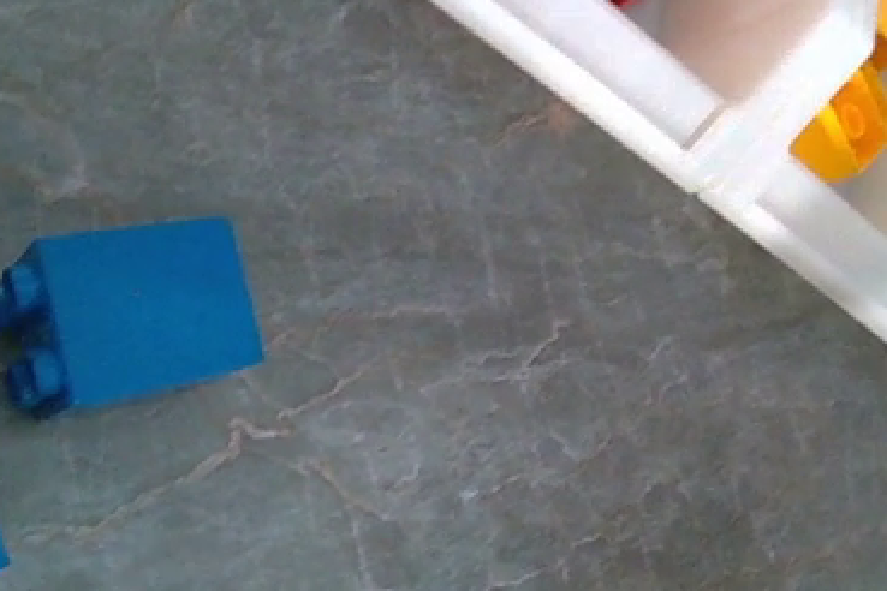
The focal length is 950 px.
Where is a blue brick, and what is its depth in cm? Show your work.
Position in the image: (126, 308)
Edge pixels: (13, 338), (247, 279)
Span in pixels = √((247 - 13)² + (338 - 279)²) = 241 px
Actual span ≈ 4.8 cm
Depth = focal length · actual span / span in pixels = 950 · 4.8 / 241 = 18.9 cm
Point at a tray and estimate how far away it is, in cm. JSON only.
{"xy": [753, 1], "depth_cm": 31.0}
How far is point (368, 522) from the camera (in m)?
0.24
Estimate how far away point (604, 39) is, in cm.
26.9
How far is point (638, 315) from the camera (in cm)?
31.4
